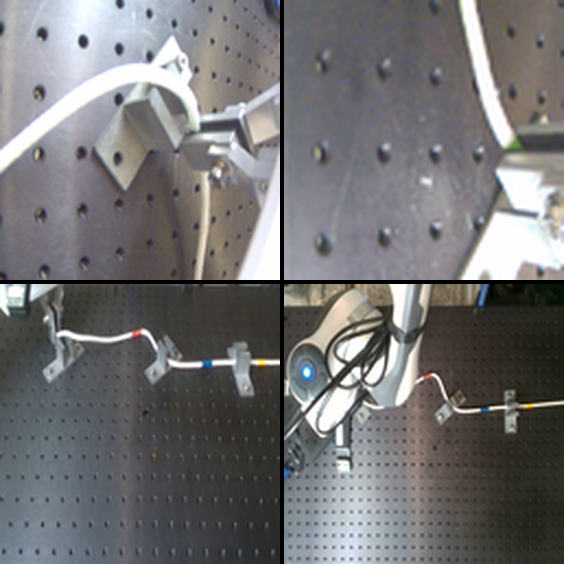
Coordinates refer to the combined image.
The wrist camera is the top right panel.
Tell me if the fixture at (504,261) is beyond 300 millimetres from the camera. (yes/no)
No.
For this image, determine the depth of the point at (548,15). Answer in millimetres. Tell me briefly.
The depth is 202 millimetres.
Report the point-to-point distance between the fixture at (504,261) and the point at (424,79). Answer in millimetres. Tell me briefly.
Just about 77 millimetres.
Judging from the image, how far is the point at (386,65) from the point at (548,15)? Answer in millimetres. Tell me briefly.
Estimated: 114 millimetres.
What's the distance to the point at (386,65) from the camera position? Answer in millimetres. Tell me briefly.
Estimated at 140 millimetres.
